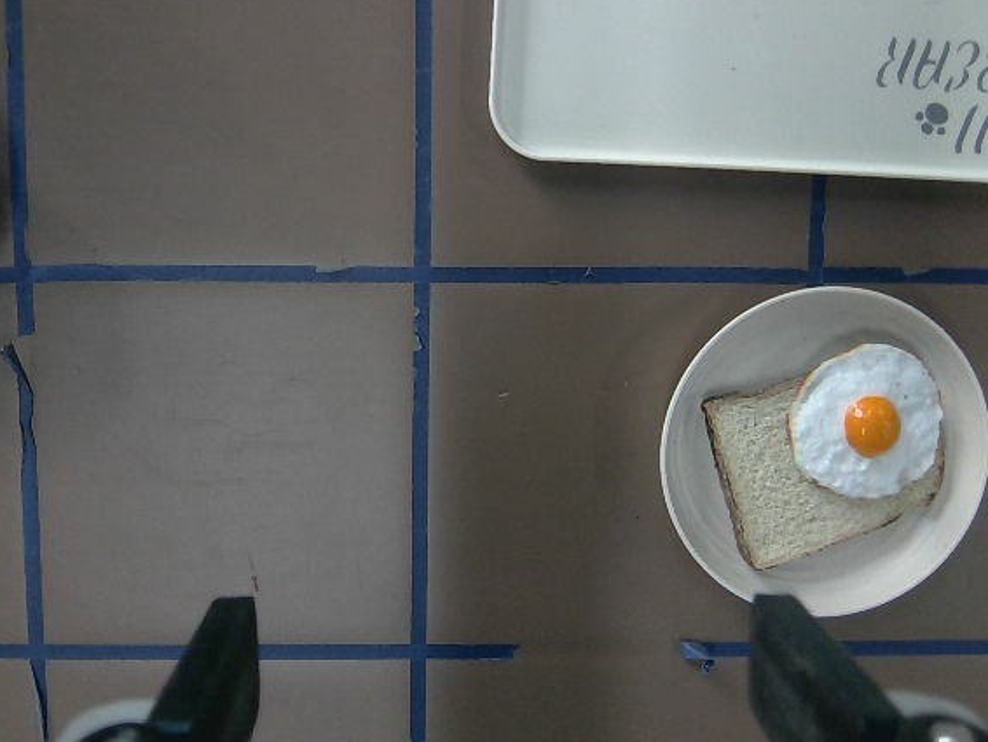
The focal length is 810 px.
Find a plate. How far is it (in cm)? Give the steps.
Position in the image: (781, 339)
Opposite edges: (823, 287), (823, 615)
Size in pixels = 615 - 287 = 328 px
Real size: about 19.8 cm
Depth = focal length * real size / size in pixels = 810 * 19.8 / 328 = 48.9 cm
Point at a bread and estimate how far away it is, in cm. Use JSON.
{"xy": [788, 515], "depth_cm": 48.8}
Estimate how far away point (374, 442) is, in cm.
50.0
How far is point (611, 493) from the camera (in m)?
0.505
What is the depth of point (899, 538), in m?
0.499
